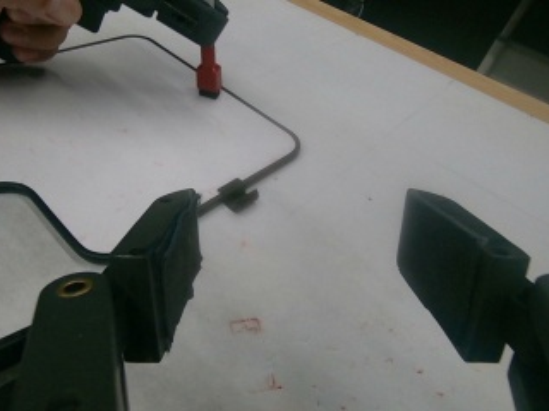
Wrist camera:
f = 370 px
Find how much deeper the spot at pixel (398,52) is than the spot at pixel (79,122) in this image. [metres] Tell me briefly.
Looks like 0.169 meters.

